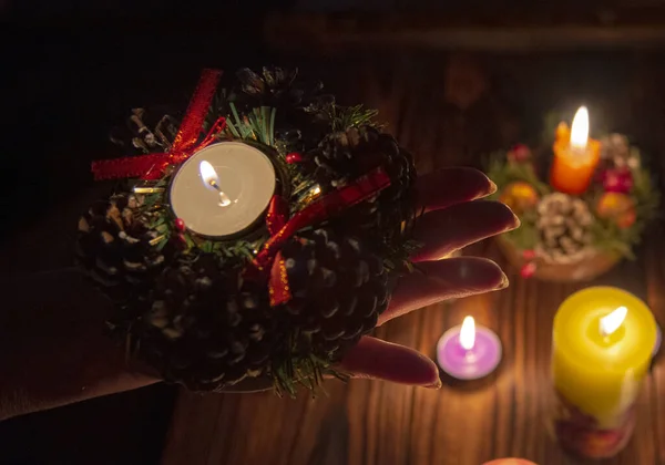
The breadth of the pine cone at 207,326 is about 46 mm.
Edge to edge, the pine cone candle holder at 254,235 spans 125 mm.
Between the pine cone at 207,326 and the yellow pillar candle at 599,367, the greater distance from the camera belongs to the yellow pillar candle.
